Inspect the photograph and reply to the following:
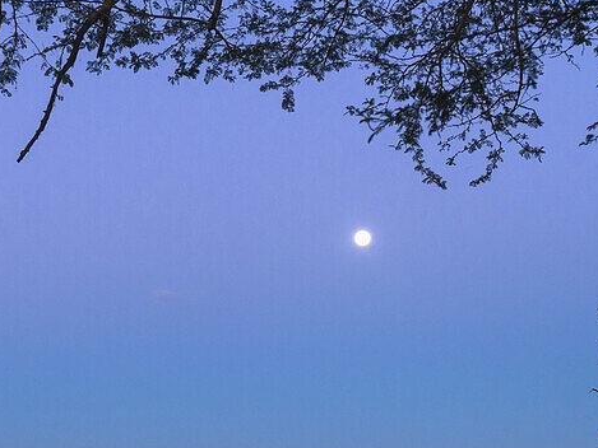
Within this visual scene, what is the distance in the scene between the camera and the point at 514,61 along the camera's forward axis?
8.37 meters

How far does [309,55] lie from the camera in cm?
835

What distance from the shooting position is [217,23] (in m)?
6.64

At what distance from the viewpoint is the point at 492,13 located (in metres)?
8.00

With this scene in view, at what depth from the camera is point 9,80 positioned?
23.7 feet

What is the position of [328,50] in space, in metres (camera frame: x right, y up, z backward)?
(0.25, 1.57, -8.39)

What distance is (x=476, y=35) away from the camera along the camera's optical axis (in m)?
8.27

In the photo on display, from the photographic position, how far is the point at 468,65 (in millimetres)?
8348

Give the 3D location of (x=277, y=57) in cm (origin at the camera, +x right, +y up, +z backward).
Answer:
(-21, 148, -823)

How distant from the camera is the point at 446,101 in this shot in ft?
27.5

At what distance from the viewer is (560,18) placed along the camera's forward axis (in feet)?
25.3
